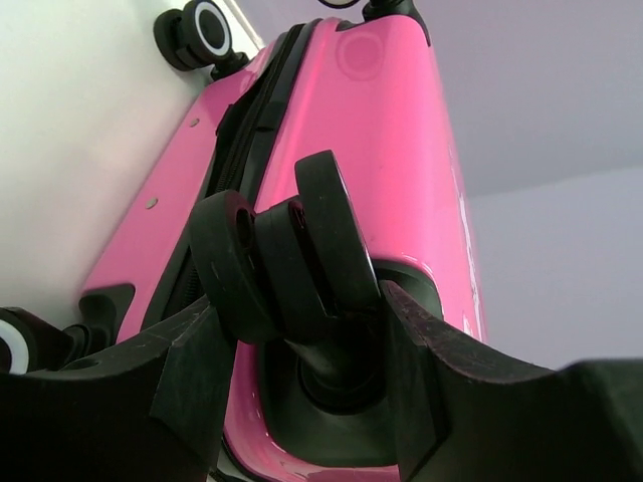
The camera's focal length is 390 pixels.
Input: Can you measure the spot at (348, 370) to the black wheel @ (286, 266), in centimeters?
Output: Roughly 4.3 cm.
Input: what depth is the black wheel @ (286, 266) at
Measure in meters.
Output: Roughly 0.123 m.
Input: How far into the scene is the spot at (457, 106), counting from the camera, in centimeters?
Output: Roughly 66.4 cm.
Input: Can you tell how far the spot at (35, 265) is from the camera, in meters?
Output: Roughly 0.237 m.
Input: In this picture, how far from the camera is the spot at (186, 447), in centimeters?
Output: Roughly 9.0 cm.
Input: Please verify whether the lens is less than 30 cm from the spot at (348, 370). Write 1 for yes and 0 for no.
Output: 1
